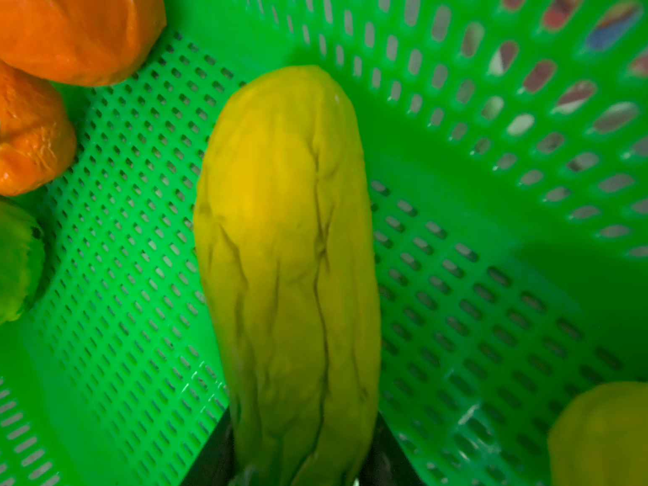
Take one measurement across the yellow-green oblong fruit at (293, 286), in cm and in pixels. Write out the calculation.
Actual span ~ 4.3 cm
Endpoints: (205, 294), (375, 279)
Span in the image = sqrt((375 - 205)**2 + (294 - 279)**2) = 171 px
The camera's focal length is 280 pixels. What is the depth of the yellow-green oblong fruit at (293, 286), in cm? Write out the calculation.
Distance = focal length * actual span / span in the image = 280 * 4.3 / 171 = 7.0 cm
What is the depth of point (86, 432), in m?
0.144
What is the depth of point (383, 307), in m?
0.102
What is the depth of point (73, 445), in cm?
14.2
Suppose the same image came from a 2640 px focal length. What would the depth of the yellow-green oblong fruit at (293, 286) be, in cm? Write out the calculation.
Distance = focal length * actual span / span in the image = 2640 * 4.3 / 171 = 66.4 cm
